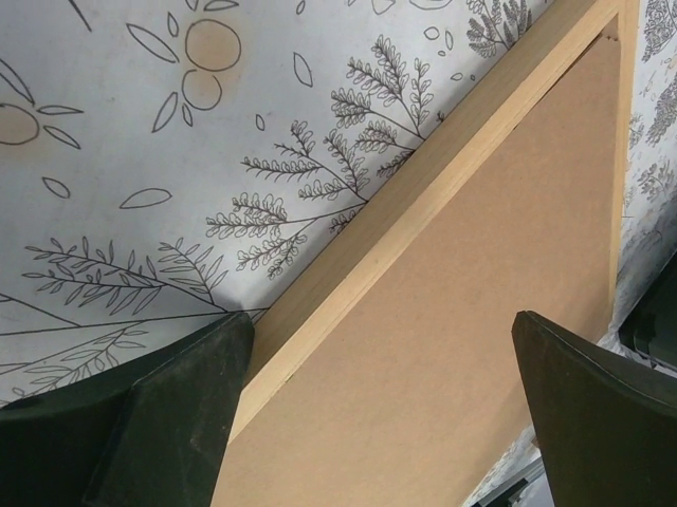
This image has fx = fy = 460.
Which side of the fingers is the brown backing board at (x=352, y=263) on, and how far over?
Left 1.1 centimetres.
how far do I still have to push forward to be even with the brown backing board at (x=352, y=263)
Approximately 1.7 centimetres.
